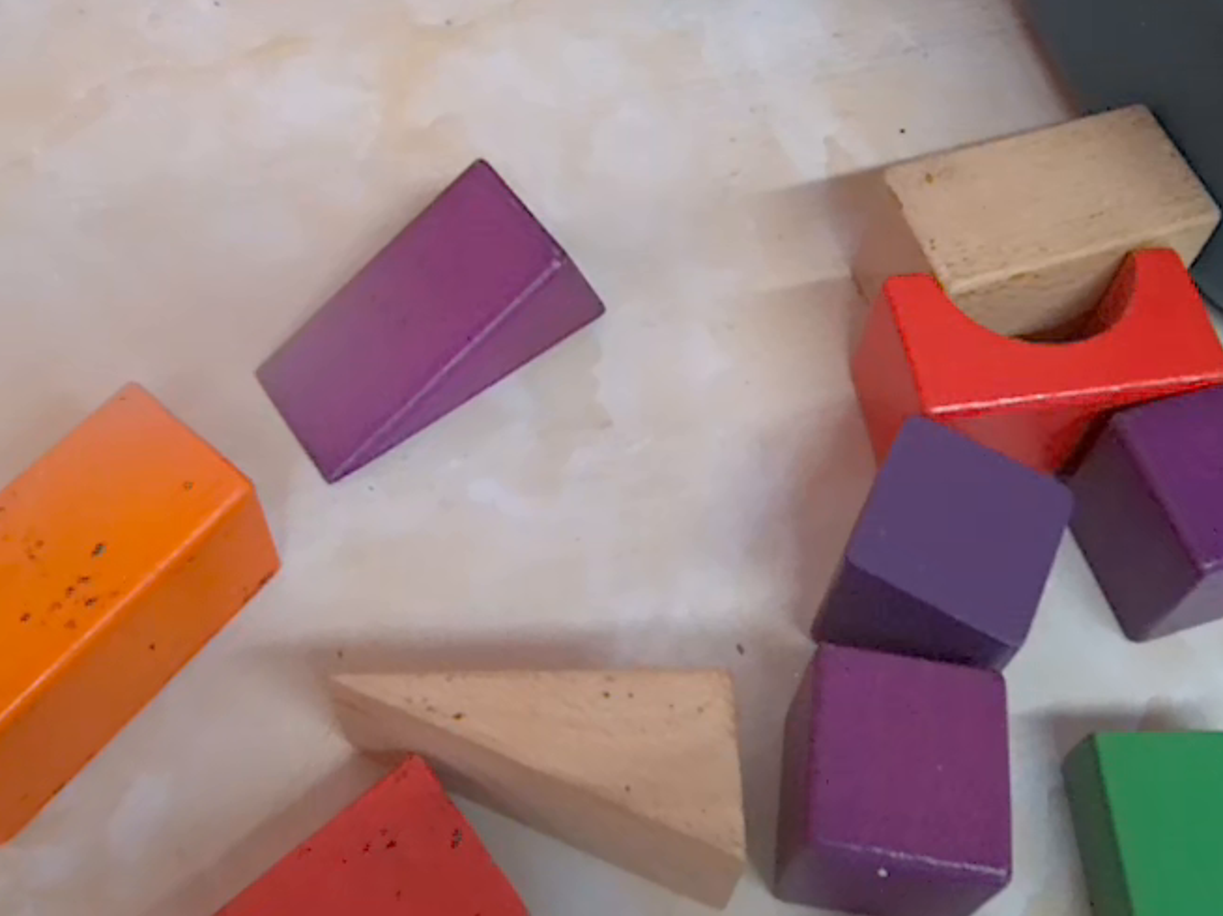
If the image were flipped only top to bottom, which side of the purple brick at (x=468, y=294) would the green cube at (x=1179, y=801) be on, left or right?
right

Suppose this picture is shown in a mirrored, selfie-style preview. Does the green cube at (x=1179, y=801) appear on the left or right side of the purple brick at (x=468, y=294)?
left

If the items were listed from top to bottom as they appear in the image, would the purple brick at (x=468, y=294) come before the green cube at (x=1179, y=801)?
yes

